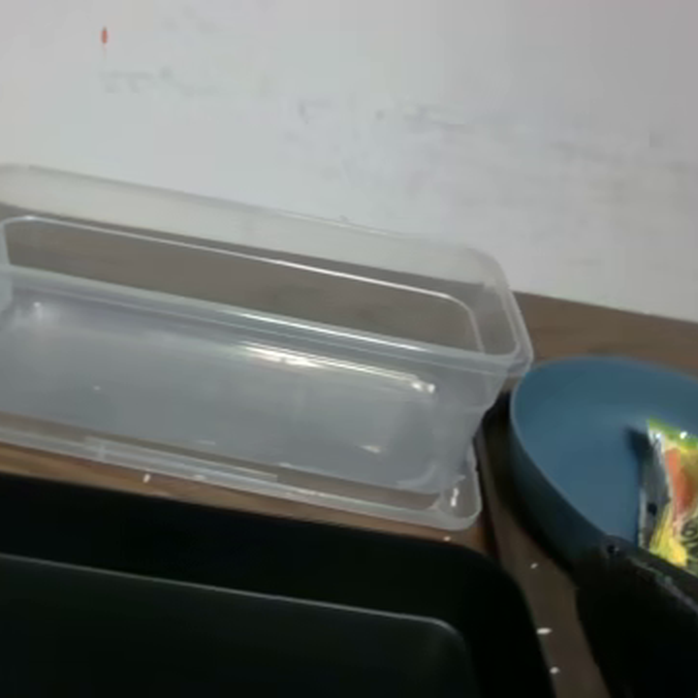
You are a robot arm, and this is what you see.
> Could you check if the bowl seen at (584, 404) is to the left or right of the black tray seen at (245, 603) in this image?
right
> Given the bowl seen at (584, 404), is the black tray seen at (245, 603) down or up from it in the picture?
down
> If the gripper were moved 0.42 m forward, would its fingertips stop short of the bowl seen at (584, 404)?
no
> in terms of distance from the camera, is the bowl seen at (584, 404) farther or closer than the black tray seen at (245, 603)?
farther
